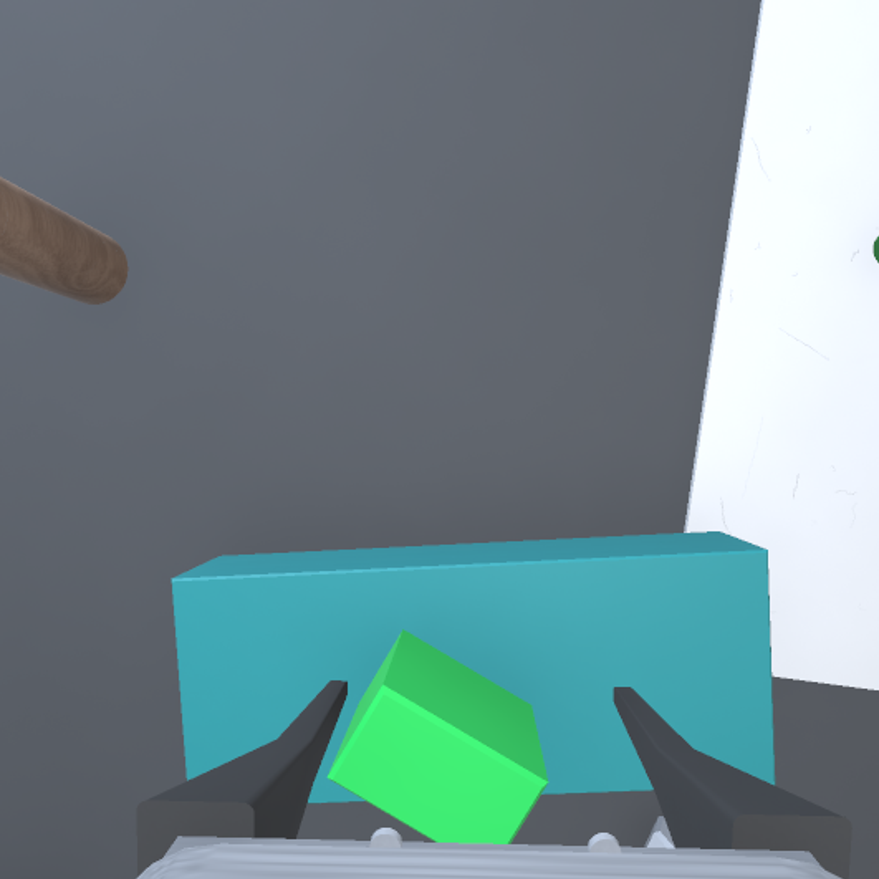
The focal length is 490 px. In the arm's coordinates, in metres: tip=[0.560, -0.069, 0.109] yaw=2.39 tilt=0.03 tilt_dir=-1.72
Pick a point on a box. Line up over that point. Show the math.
Box: at (500, 628)
Spot straight below the gripper: (479, 660)
Gap right in the image ≈ 0.007 m
Gap up in the image ≈ 0.011 m
Image right, in the arm's axes = (cos(yaw), sin(yaw)) = (cos(2.39), sin(2.39)) = (-0.731, 0.683)
Image up, in the arm's axes = (-sin(yaw), cos(yaw)) = (-0.683, -0.731)
Move = gap right × image right + gap up × image up = 0.007 × (-0.731, 0.683) + 0.011 × (-0.683, -0.731) = (-0.013, -0.003) m
Target = tip + move = (0.560, -0.069) + (-0.013, -0.003) = (0.547, -0.072) m
Distance to move = √((-0.013)² + (-0.003)²) = 0.013 m
Lined up before the move (within 0.02 m)? 0.013 < 0.02, so yes
